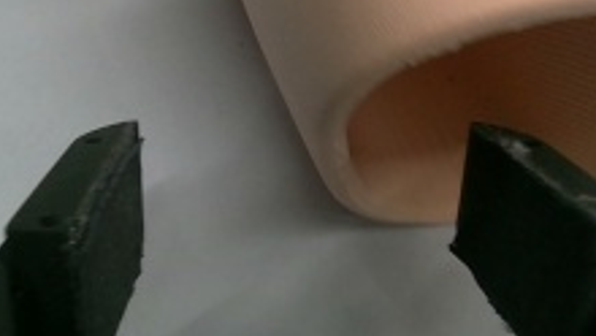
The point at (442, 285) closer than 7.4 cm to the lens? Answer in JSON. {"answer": false}
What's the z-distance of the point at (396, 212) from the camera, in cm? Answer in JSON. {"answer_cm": 13.7}
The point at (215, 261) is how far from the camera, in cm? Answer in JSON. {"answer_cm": 13.3}
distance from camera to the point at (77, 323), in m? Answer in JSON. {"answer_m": 0.069}
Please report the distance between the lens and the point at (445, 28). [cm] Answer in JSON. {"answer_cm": 7.7}
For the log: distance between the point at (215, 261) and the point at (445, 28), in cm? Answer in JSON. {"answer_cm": 7.7}
